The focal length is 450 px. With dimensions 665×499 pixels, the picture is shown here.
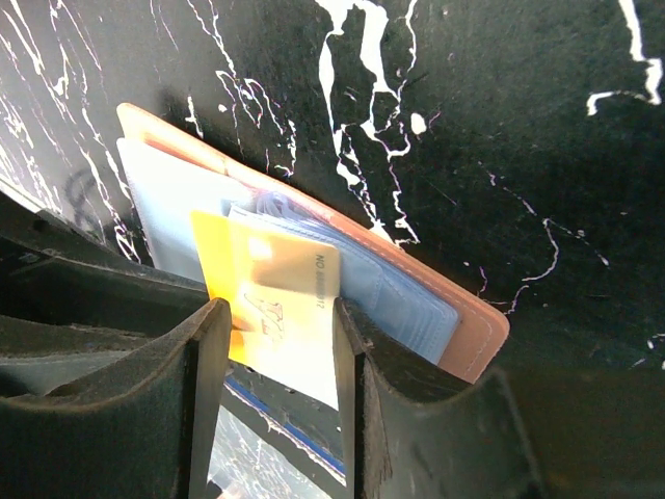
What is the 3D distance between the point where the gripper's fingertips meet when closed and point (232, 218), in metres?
0.033

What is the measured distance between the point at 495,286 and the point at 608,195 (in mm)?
36

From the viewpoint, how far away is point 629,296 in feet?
0.307

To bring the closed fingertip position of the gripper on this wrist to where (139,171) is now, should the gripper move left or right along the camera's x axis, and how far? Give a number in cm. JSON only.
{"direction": "left", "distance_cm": 5.7}

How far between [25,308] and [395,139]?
15.6 cm

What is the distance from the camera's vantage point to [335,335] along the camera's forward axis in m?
0.145

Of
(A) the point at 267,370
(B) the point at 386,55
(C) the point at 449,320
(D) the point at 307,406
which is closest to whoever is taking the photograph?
(B) the point at 386,55

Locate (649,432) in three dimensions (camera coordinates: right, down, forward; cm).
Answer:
(2.2, 1.3, 3.2)

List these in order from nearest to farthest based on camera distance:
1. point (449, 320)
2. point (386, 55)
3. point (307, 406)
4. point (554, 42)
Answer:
1. point (554, 42)
2. point (386, 55)
3. point (449, 320)
4. point (307, 406)

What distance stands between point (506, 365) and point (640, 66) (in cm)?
8.0

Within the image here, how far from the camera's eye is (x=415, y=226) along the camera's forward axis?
0.120 metres

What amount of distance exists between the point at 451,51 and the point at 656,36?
1.27 inches

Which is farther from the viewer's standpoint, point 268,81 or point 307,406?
point 307,406

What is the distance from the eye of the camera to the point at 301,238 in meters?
0.138

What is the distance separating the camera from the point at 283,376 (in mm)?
192

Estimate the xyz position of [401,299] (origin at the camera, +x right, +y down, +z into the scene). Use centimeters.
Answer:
(1.9, 1.4, 12.8)

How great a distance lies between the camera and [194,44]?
0.449ft

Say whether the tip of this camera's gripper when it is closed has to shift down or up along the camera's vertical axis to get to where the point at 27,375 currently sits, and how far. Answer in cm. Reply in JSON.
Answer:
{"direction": "down", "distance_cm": 2.3}

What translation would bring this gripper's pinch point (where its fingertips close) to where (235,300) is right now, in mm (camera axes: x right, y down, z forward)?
(-19, 1, 23)

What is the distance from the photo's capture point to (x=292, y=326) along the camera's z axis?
167mm

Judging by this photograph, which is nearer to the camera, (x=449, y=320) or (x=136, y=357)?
(x=136, y=357)

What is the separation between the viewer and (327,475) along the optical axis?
276 millimetres

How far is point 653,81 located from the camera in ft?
0.237

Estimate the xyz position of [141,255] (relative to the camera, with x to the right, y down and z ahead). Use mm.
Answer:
(-124, 4, 286)

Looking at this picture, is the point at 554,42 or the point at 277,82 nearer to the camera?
the point at 554,42

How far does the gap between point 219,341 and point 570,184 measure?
3.88 inches

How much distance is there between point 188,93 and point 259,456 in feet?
1.066
